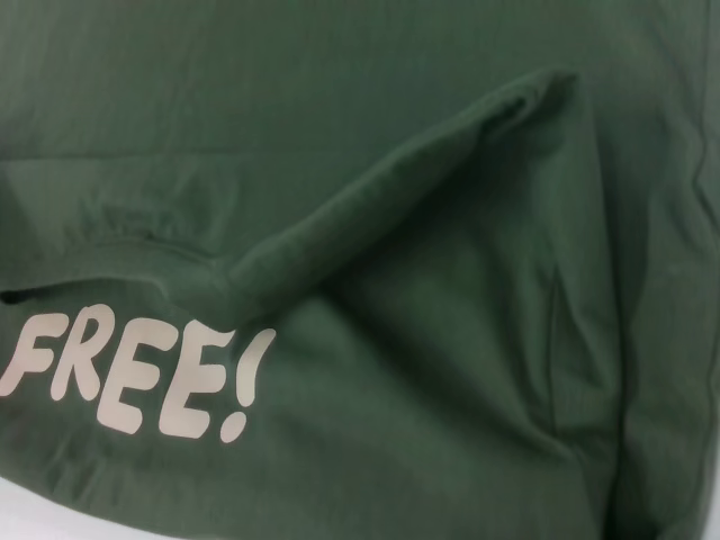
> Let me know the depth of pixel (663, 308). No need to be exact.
The depth is 23 centimeters.
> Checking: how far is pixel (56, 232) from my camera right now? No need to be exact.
The depth is 40 centimeters.
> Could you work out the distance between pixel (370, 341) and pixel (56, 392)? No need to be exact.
Best guess: 18 centimeters.
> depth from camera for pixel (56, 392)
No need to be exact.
Pixel (56, 392) sits about 35 centimeters away.
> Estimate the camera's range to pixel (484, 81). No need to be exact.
Roughly 29 centimeters.
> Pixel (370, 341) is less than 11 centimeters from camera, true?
No
